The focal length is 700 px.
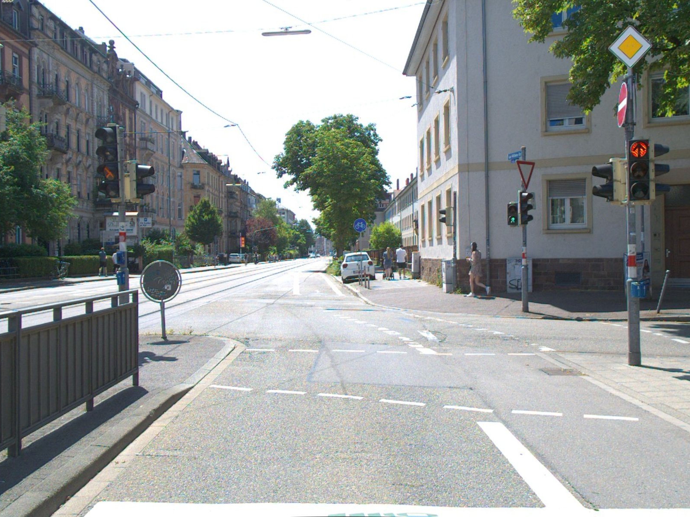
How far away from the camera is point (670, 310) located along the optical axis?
16.6 meters

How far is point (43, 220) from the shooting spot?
1425 inches

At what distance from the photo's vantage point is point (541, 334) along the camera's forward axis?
13076 millimetres

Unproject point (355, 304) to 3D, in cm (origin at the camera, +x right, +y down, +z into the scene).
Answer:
(32, 138, 2200)

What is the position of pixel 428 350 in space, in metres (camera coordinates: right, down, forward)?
(1.37, 1.44, 11.35)

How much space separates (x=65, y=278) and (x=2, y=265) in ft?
12.3

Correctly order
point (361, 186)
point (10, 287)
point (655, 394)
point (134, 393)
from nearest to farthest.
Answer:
point (134, 393) < point (655, 394) < point (10, 287) < point (361, 186)

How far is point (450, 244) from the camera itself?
25.5 m

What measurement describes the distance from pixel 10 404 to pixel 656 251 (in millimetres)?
20403

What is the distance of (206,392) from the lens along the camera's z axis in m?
7.74

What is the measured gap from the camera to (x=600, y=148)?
2155 cm

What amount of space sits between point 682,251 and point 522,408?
16758mm

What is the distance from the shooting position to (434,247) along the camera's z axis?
1175 inches

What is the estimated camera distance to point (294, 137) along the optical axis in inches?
2384

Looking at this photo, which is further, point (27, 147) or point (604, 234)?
point (27, 147)

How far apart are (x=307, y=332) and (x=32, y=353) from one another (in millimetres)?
8293

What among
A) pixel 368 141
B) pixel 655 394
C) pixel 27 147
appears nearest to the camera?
pixel 655 394

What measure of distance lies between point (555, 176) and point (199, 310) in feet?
39.0

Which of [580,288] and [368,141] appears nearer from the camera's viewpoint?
[580,288]

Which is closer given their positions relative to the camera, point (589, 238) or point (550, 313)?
point (550, 313)

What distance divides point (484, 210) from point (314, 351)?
13.4 meters

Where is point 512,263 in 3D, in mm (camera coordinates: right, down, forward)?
(5408, 149, 22404)

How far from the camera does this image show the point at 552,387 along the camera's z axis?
8249 mm
